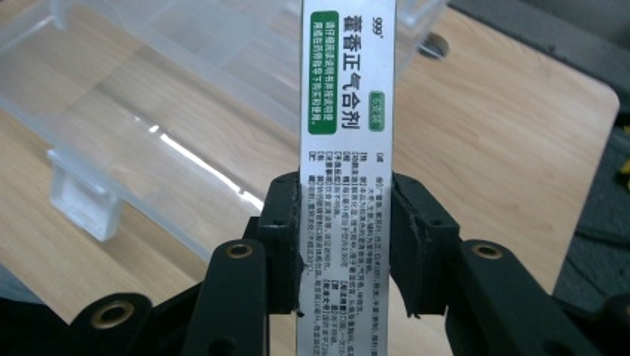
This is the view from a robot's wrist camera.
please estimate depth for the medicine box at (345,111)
Approximately 9.6 cm.
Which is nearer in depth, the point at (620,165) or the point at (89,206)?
It looks like the point at (89,206) is nearer.
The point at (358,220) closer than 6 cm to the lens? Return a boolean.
False
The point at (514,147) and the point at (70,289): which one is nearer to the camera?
The point at (70,289), by the look of it.
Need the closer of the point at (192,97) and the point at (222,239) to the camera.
I'd say the point at (222,239).
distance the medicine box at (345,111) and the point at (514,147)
Estimated: 37.6 cm.
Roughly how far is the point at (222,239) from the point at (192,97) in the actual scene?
Roughly 18.3 cm in a straight line.
